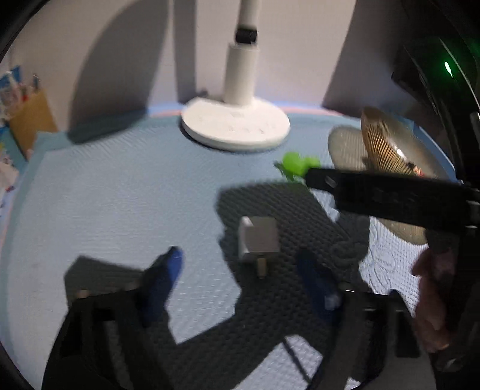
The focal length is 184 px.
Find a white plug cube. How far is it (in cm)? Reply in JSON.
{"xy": [260, 240], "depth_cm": 12.1}
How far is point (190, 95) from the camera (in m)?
0.29
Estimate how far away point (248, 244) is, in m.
0.12
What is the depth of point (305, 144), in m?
0.24
